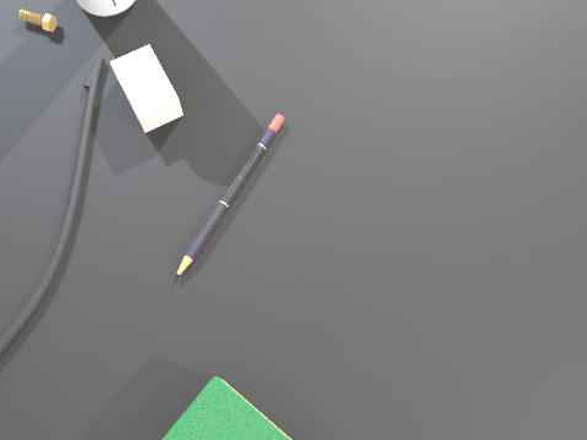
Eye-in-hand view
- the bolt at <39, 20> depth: 443 millimetres.
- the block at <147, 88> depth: 409 millimetres.
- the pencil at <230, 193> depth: 405 millimetres.
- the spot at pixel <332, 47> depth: 455 millimetres.
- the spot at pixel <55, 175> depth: 412 millimetres.
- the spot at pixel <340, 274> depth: 397 millimetres.
